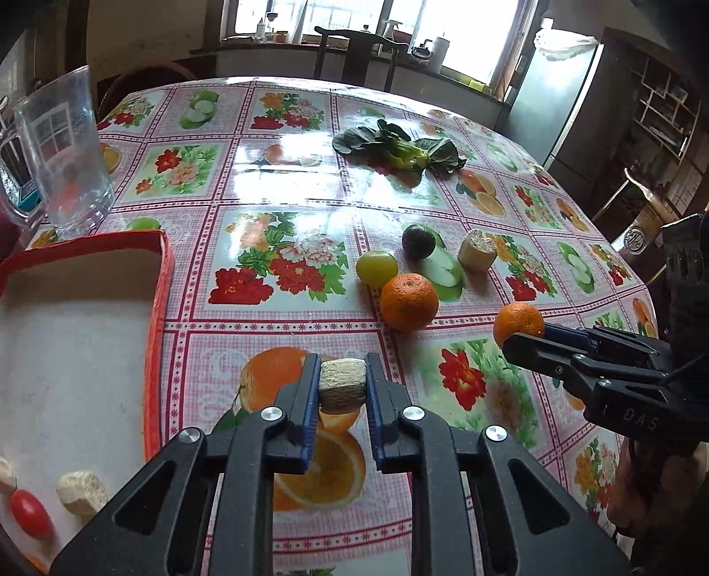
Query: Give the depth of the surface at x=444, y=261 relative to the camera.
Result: about 0.221 m
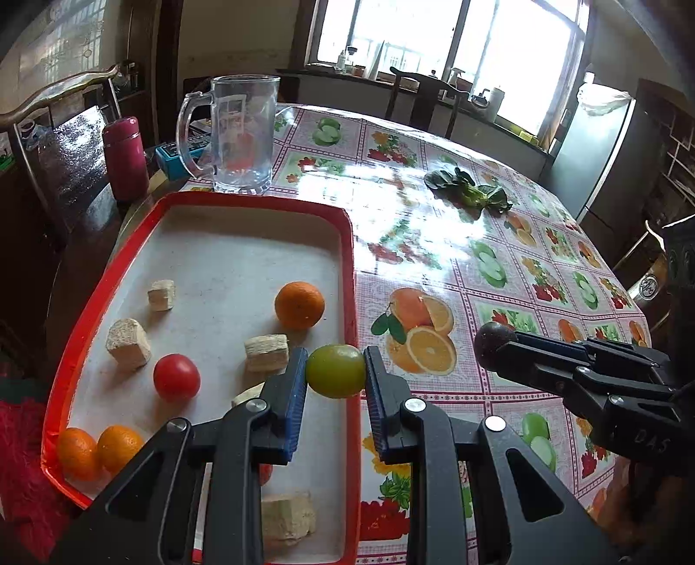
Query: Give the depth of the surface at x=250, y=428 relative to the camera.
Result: about 0.068 m
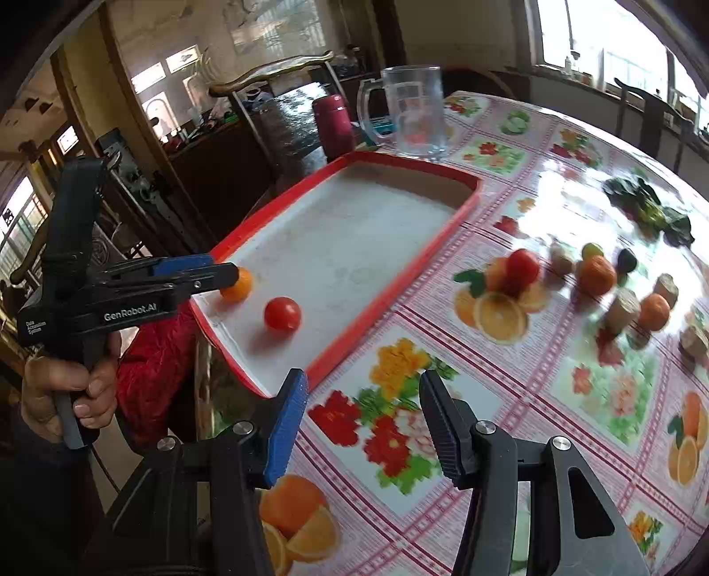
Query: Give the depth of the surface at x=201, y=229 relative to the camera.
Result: about 1.077 m
